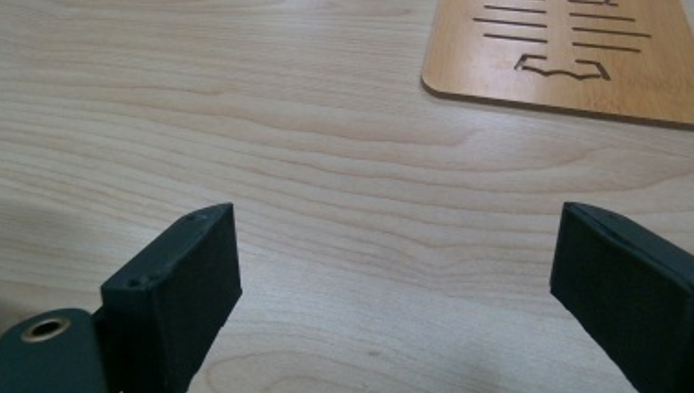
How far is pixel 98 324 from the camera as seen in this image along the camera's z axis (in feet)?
0.218

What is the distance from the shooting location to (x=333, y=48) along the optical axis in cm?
23.2

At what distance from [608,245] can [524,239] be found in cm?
7.7

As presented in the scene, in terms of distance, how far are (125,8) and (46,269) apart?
197 mm

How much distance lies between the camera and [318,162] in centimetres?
18.2

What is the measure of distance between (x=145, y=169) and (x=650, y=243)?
191 mm

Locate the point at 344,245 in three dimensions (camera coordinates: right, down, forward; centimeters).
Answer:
(-0.1, 1.9, 15.6)

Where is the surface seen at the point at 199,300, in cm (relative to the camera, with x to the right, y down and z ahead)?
(-2.9, 2.0, 7.9)

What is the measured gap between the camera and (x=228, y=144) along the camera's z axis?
193 mm

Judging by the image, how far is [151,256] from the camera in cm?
7.4

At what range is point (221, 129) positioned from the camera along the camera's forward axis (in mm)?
200

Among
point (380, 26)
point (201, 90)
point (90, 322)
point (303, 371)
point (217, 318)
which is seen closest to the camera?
point (90, 322)

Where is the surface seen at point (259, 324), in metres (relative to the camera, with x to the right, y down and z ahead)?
(-0.031, 0.045, 0.141)

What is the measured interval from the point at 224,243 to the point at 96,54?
0.220 meters

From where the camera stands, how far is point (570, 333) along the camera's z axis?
13.0 centimetres

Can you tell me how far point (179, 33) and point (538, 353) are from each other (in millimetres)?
259

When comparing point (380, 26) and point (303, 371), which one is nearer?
point (303, 371)

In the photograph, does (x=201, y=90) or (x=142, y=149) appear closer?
(x=142, y=149)

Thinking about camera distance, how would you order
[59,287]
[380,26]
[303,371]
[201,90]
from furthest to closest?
[380,26]
[201,90]
[59,287]
[303,371]

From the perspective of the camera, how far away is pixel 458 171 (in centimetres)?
17.3

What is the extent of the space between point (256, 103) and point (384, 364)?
14.3 centimetres

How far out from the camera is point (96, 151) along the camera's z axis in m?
0.197

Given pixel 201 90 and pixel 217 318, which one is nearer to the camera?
pixel 217 318
